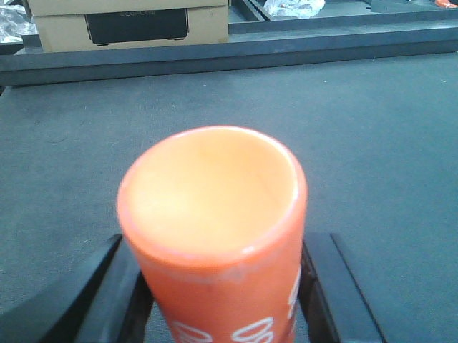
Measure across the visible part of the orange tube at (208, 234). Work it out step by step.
Real size ~ 4.3 cm
Opposite edges: (123, 234), (303, 234)
Size in pixels = 303 - 123 = 180 px
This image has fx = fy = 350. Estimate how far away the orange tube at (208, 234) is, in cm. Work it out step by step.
Distance = focal length * real size / size in pixels = 350 * 4.3 / 180 = 8.4 cm
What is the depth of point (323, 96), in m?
0.84
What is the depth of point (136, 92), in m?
0.84
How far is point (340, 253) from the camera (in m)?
0.10
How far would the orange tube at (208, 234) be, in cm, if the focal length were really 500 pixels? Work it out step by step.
Distance = focal length * real size / size in pixels = 500 * 4.3 / 180 = 11.9 cm
